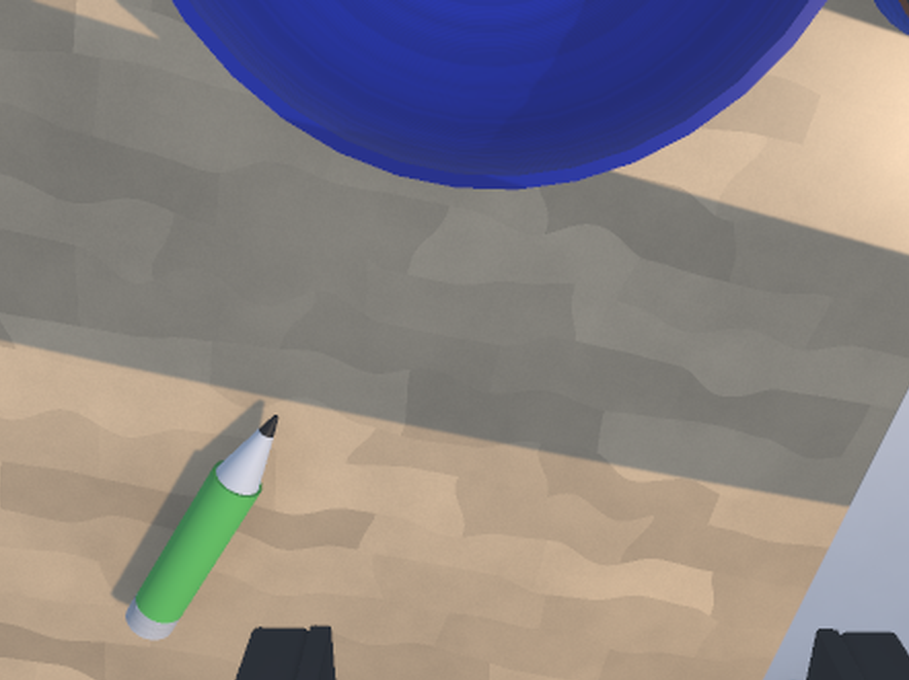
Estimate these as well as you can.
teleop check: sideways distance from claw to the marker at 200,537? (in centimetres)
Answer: left: 9.6 centimetres
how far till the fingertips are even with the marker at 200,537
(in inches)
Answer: 5.9 inches
